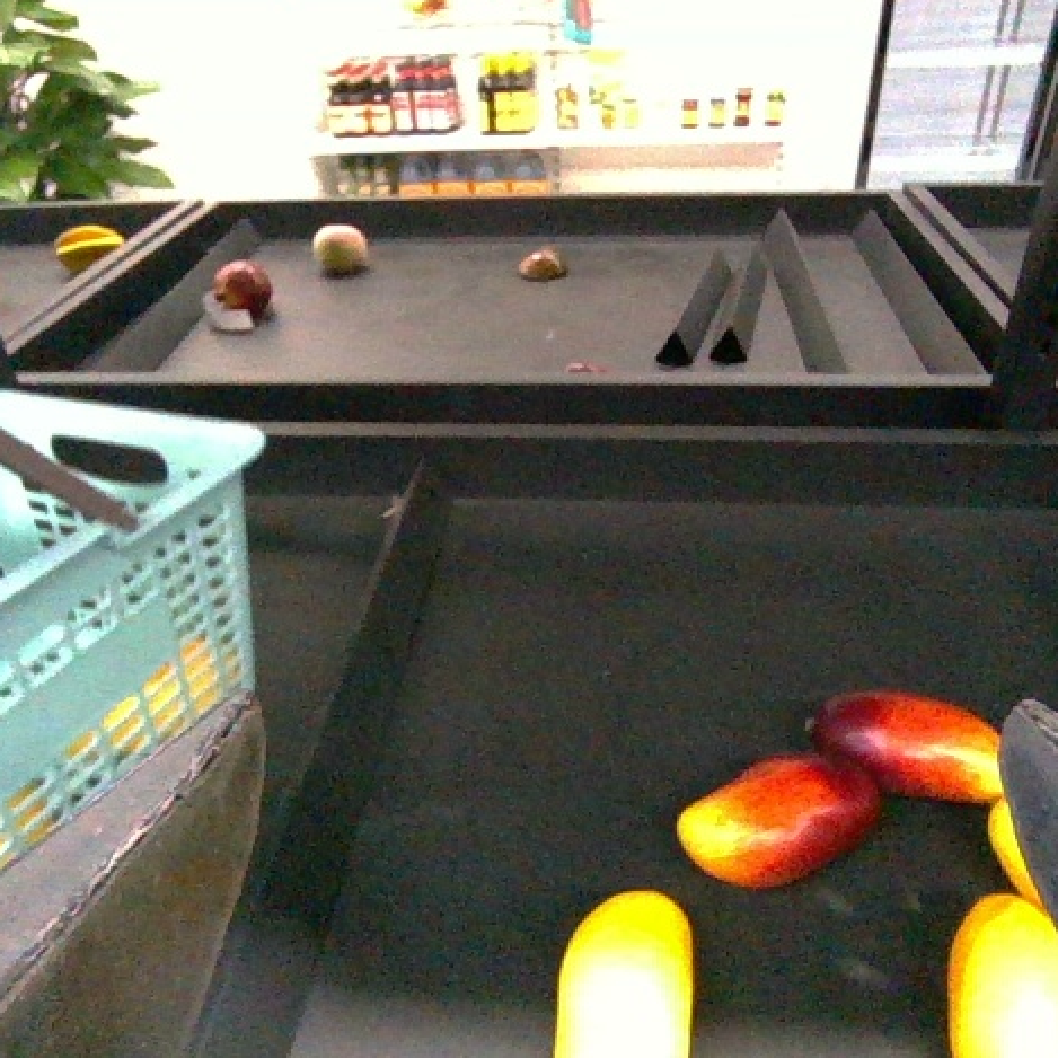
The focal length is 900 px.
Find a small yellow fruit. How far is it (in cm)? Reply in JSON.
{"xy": [626, 984], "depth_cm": 44.1}
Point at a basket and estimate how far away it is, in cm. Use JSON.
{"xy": [48, 641], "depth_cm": 39.8}
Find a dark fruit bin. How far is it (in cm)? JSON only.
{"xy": [504, 799], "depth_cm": 58.2}
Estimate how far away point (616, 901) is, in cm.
47.7
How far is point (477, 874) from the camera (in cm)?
53.8
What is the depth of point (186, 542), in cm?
47.9
